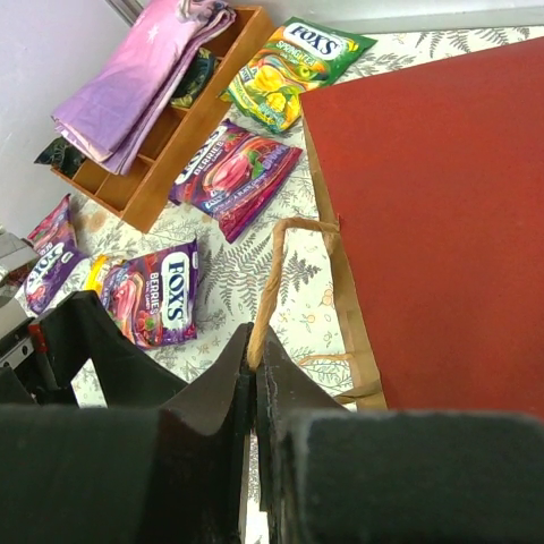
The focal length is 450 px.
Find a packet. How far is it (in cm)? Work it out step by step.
Position in the image: (305, 56)
Endpoints: (246, 114), (332, 29)
Span in pixels = sqrt((332 - 246)^2 + (114 - 29)^2) = 121 px
Actual span ≈ 15.0 cm
Distance from the camera = focal length * actual span / span in pixels = 450 * 15.0 / 121 = 55.8 cm
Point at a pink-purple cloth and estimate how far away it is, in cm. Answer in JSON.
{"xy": [107, 119], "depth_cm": 62.5}
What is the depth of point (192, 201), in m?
0.54
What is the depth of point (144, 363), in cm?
32.8
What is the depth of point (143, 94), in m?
0.60
